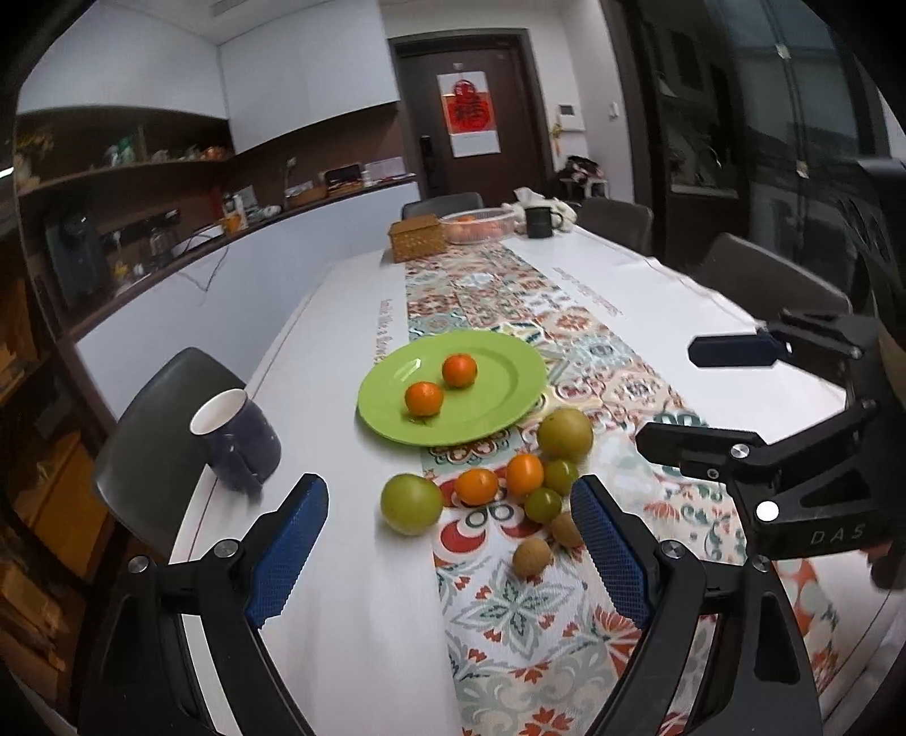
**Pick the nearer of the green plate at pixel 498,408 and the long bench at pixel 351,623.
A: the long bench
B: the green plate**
A

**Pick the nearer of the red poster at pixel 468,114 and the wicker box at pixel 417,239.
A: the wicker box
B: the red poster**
A

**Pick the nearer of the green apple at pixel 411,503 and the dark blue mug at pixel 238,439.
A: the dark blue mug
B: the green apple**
B

